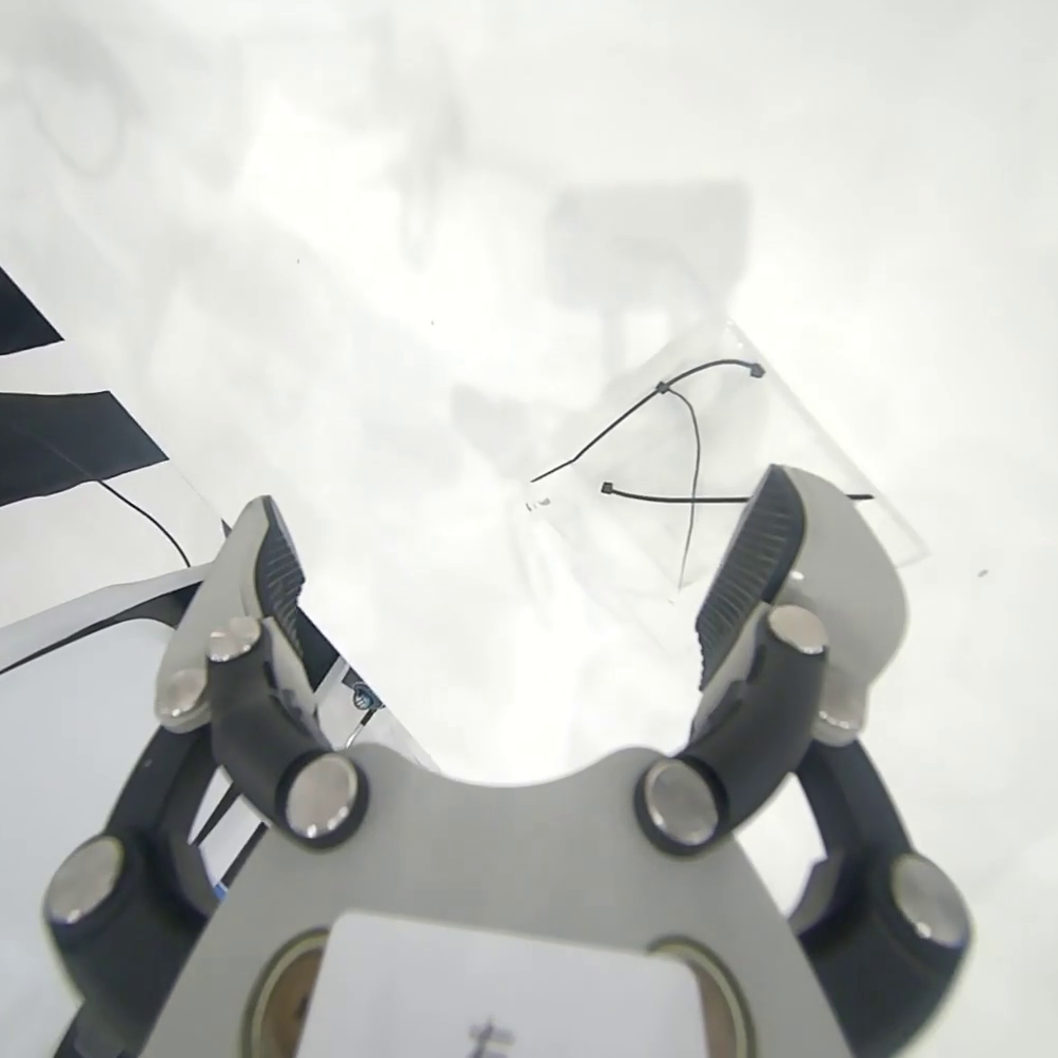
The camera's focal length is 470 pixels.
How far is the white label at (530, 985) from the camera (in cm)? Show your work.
Physical size: about 3.6 cm
Endpoints: (316, 985), (697, 985)
Apparent size = 697 - 316 = 381 px
Distance from the camera = focal length * physical size / apparent size = 470 * 3.6 / 381 = 4.4 cm
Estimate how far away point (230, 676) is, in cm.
7.5
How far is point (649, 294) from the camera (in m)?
0.178
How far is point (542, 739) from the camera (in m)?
0.282
